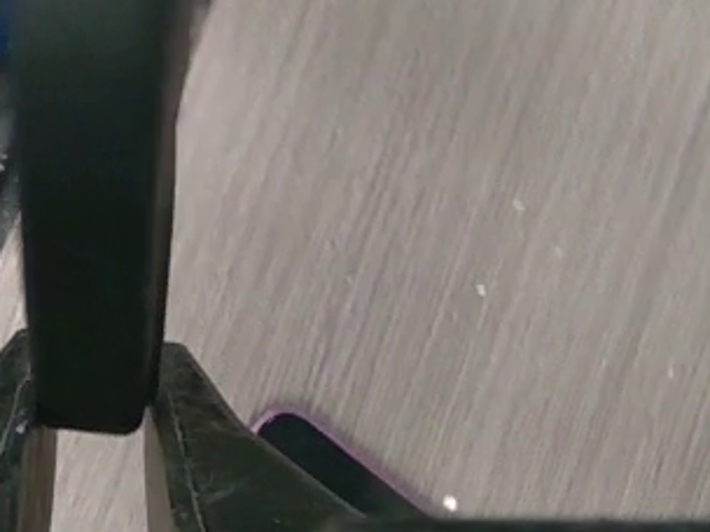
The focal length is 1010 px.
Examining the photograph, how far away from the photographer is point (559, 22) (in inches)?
15.92

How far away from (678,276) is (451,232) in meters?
0.087

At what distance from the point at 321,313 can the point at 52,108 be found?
30.8 cm

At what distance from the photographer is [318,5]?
38.4 centimetres

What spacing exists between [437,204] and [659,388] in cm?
10.9

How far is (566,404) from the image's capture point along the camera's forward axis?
1.336 feet

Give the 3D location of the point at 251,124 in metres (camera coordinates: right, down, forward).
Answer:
(-0.040, -0.053, 0.379)

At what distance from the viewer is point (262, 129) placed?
14.96 inches

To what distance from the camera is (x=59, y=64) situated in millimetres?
77

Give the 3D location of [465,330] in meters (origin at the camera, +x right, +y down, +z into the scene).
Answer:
(0.039, 0.024, 0.398)

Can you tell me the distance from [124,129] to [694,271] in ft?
1.195

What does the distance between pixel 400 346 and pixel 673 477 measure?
0.375 ft

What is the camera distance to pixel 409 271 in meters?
0.393

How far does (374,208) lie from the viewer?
0.390 m

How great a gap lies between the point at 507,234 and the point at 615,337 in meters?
0.056

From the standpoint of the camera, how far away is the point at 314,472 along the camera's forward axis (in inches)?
14.81

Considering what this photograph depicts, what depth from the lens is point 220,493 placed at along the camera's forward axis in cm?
8.7

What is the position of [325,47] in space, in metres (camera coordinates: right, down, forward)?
(-0.012, -0.082, 0.385)
